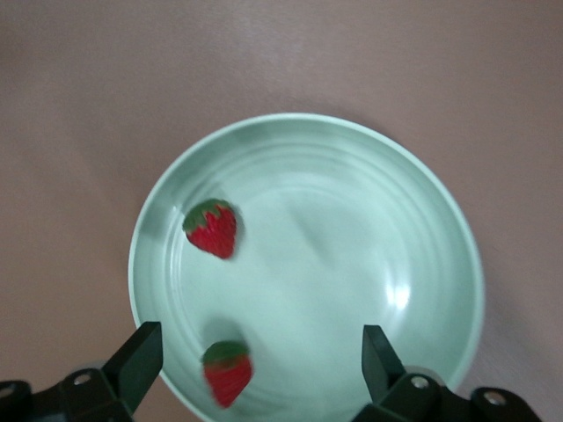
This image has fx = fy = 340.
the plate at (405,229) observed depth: 195 mm
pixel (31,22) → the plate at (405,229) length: 273 mm
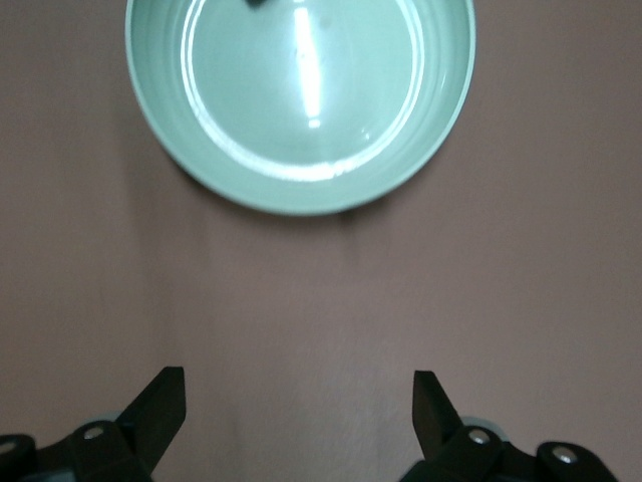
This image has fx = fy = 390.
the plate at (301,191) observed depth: 234 mm
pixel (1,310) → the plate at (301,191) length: 207 mm
